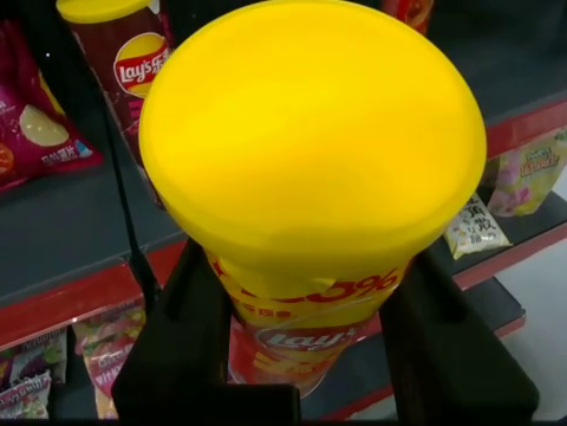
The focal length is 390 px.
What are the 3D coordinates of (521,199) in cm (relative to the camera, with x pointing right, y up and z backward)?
(52.0, 3.0, -84.9)

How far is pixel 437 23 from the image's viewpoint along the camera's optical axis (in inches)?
24.84

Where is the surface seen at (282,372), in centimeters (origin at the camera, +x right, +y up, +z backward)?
(0.0, -4.9, -11.7)

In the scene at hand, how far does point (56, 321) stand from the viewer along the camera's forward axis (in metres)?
0.35

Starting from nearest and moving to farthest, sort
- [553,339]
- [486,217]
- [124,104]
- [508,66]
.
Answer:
[124,104] → [508,66] → [486,217] → [553,339]

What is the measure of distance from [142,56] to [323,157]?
0.26m

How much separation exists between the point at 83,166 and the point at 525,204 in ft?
2.88

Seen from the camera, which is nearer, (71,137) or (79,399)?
(71,137)

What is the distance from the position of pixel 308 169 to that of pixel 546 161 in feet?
3.04

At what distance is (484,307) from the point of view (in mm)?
1173

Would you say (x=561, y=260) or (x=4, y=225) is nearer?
(x=4, y=225)

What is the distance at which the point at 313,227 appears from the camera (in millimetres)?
57

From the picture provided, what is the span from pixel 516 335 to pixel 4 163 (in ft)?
4.55

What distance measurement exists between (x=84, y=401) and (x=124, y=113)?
0.61 meters

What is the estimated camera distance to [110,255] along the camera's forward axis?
0.36 metres

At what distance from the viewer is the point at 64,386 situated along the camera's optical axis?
2.257 feet

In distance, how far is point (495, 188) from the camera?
85.5 centimetres

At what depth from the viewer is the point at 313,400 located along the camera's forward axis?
1005 mm

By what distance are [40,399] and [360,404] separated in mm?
761

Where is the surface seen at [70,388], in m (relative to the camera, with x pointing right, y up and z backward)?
(-0.392, -0.323, -0.684)

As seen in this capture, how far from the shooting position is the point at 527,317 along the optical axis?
1237mm

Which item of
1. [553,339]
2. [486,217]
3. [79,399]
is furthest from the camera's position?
[553,339]

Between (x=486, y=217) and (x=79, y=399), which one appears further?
(x=486, y=217)
